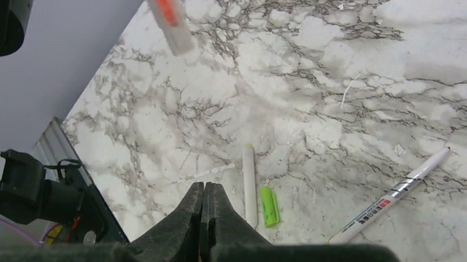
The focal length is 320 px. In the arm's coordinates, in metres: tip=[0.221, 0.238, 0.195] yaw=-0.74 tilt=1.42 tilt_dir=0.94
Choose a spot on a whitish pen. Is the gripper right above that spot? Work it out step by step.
Whitish pen: at (248, 179)
Going straight down, the gripper lands at: (330, 250)
Gap right in the picture ≈ -0.071 m
Gap up in the picture ≈ 0.083 m
Picture right, in the arm's axes = (cos(yaw), sin(yaw)) = (cos(-0.74), sin(-0.74)) = (0.738, -0.674)
Picture up, in the arm's axes = (-sin(yaw), cos(yaw)) = (0.674, 0.738)
Move = gap right × picture right + gap up × picture up = -0.071 × (0.738, -0.674) + 0.083 × (0.674, 0.738) = (0.004, 0.109) m
Target = tip + move = (0.221, 0.238) + (0.004, 0.109) = (0.225, 0.347) m
Distance to move = √(0.004² + 0.109²) = 0.109 m
Lined up (within 0.02 m)? 0.109 ≥ 0.02, so no
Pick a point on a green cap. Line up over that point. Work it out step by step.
Green cap: at (267, 206)
Going straight down, the gripper lands at: (330, 250)
Gap right in the picture ≈ -0.052 m
Gap up in the picture ≈ 0.048 m
Picture right, in the arm's axes = (cos(yaw), sin(yaw)) = (cos(-0.74), sin(-0.74)) = (0.738, -0.674)
Picture up, in the arm's axes = (-sin(yaw), cos(yaw)) = (0.674, 0.738)
Move = gap right × picture right + gap up × picture up = -0.052 × (0.738, -0.674) + 0.048 × (0.674, 0.738) = (-0.006, 0.070) m
Target = tip + move = (0.221, 0.238) + (-0.006, 0.070) = (0.215, 0.308) m
Distance to move = √((-0.006)² + 0.070²) = 0.070 m
Lined up before moving (within 0.02 m)? 0.070 ≥ 0.02, so no
